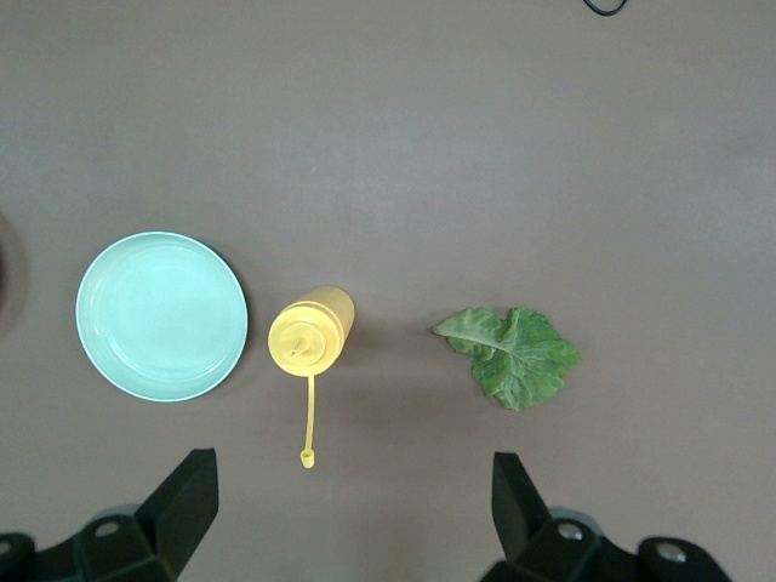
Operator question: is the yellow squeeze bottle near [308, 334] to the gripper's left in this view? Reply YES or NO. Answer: YES
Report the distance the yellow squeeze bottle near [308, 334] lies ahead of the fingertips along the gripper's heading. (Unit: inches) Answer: 9.1
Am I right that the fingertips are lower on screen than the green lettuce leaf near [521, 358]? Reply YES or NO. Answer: YES
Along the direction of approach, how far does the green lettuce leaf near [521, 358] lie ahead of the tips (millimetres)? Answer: 379
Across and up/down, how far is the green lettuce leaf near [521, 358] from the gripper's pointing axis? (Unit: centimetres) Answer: 16.8 to the right, then 6.1 down
